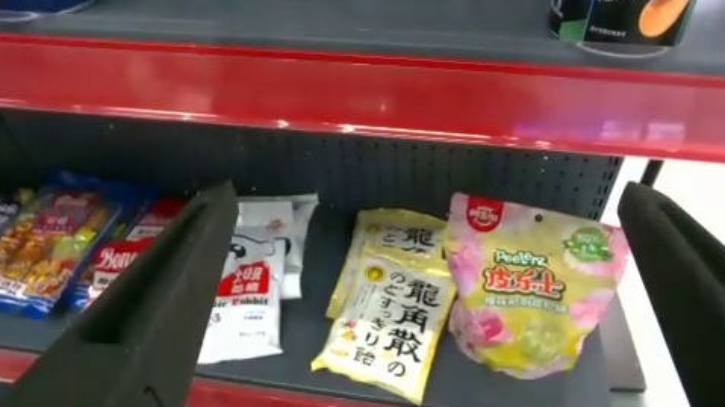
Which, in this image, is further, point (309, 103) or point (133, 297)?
point (309, 103)

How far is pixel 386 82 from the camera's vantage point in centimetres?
24.4

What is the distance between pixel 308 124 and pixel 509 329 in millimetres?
374

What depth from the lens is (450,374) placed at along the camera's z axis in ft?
1.870

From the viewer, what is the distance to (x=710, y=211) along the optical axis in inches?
54.37

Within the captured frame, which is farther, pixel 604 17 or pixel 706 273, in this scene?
pixel 604 17

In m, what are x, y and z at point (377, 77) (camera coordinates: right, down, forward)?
(0.008, -0.061, 0.244)

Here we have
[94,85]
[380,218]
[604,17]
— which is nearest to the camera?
[604,17]

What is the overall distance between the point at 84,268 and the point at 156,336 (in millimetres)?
706

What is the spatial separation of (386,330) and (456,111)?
1.308ft

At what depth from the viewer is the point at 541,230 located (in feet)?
1.557

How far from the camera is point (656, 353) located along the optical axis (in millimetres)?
1111

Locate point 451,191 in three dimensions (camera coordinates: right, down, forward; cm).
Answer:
(12.9, -1.6, 70.7)

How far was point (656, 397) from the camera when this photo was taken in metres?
1.042

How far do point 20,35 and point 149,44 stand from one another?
0.074 meters

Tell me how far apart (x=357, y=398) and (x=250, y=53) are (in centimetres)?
42.6

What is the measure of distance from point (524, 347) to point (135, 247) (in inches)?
20.51

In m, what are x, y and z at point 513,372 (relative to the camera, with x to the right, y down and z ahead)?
(0.176, 0.197, 0.563)

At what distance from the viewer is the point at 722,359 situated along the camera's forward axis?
0.082m

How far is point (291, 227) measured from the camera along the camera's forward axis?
27.42 inches

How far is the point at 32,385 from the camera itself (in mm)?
72

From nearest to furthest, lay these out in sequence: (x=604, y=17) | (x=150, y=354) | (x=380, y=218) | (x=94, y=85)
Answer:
1. (x=150, y=354)
2. (x=604, y=17)
3. (x=94, y=85)
4. (x=380, y=218)

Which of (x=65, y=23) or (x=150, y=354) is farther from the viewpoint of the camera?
(x=65, y=23)
